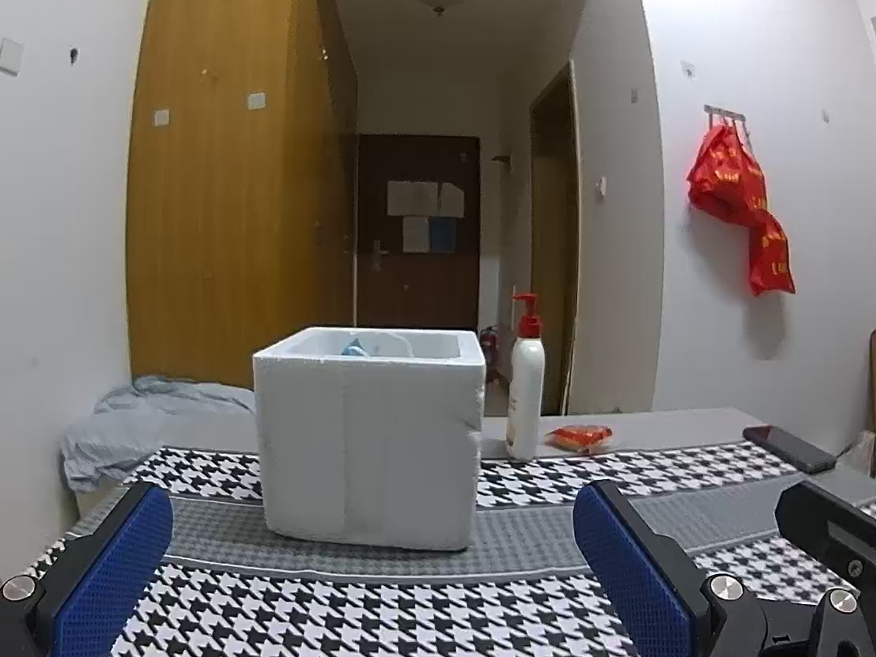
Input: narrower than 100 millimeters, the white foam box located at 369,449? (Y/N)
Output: N
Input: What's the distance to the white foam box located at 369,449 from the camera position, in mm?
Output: ~364 millimeters
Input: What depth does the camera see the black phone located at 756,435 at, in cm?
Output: ~52.9 centimeters
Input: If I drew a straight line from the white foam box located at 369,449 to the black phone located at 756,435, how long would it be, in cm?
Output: ~58.2 centimeters
